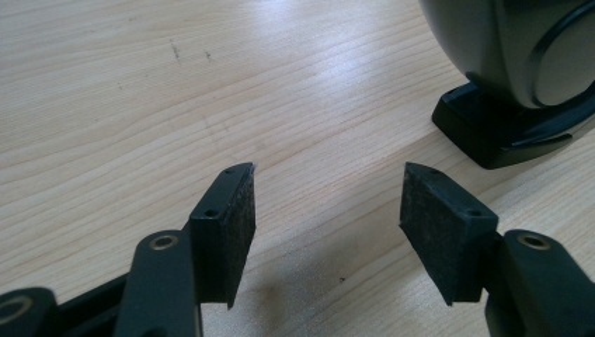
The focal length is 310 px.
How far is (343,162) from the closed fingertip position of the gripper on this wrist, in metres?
0.047

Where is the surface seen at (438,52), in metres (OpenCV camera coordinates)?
(0.099, -0.081, 0.213)

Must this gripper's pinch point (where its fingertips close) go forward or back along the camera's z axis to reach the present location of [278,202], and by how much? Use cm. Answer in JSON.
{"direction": "forward", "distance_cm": 3.1}

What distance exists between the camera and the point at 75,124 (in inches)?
7.27

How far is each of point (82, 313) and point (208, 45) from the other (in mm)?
214

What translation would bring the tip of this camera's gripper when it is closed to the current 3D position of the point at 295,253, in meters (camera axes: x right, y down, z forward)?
(-0.011, 0.029, 0.015)

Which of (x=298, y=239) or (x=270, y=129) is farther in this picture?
(x=270, y=129)

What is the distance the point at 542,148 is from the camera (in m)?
0.147

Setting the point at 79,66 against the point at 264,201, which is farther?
the point at 79,66

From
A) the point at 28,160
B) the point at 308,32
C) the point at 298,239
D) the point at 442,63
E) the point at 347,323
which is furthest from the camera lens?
the point at 308,32

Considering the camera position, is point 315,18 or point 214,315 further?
point 315,18

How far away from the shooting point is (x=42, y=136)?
17.9 cm

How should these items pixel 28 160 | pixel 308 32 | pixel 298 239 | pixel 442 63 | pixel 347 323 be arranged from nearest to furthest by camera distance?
pixel 347 323
pixel 298 239
pixel 28 160
pixel 442 63
pixel 308 32

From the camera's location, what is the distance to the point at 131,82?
0.208 metres

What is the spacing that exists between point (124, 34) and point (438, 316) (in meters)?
0.290

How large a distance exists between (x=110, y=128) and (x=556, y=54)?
0.212 meters

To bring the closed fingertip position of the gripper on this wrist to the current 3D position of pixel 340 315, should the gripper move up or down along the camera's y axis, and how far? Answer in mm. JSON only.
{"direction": "down", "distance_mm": 47}

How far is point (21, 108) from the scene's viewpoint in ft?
0.642

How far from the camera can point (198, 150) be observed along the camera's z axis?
16.7 cm

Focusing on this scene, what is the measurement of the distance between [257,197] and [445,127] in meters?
0.106

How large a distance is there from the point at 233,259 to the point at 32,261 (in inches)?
4.52

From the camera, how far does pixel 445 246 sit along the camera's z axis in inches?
3.02

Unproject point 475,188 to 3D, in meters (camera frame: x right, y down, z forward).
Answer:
(0.084, 0.010, 0.144)

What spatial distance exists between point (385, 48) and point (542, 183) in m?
0.131

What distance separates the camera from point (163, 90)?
7.89 inches

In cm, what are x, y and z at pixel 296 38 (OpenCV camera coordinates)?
(-0.1, -9.9, 23.2)

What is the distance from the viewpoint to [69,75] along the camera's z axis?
0.216 meters
